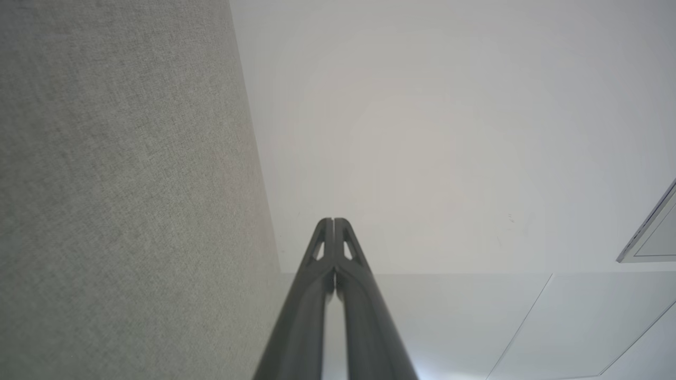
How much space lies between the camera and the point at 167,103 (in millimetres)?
193

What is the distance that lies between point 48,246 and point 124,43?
0.123m

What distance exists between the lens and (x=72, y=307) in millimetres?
125

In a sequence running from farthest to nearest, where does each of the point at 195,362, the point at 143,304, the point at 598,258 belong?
the point at 598,258, the point at 195,362, the point at 143,304

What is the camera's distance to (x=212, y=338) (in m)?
0.255

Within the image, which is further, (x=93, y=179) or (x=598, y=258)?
(x=598, y=258)

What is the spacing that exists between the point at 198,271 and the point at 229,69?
229 millimetres

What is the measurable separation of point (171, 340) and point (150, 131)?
0.528 ft

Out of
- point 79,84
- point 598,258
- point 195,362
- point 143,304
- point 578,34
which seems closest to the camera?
point 79,84

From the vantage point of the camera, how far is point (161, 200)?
186 millimetres

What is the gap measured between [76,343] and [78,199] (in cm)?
7.7

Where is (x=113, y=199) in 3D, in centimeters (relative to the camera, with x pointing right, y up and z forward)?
(-13.1, -1.2, 14.8)

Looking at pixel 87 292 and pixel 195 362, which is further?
pixel 195 362

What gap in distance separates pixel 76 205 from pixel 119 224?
2.9 cm

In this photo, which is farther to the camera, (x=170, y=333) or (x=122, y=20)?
(x=170, y=333)

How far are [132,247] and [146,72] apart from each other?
11.7cm

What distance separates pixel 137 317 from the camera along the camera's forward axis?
0.541ft

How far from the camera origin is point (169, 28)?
197 mm

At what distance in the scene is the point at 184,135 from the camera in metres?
0.214

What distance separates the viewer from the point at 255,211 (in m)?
0.391

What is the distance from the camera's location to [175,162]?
0.201m

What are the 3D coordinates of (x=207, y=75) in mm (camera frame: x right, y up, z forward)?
(-127, 103, 253)

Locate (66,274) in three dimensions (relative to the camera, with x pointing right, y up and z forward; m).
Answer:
(-0.135, -0.047, 0.122)
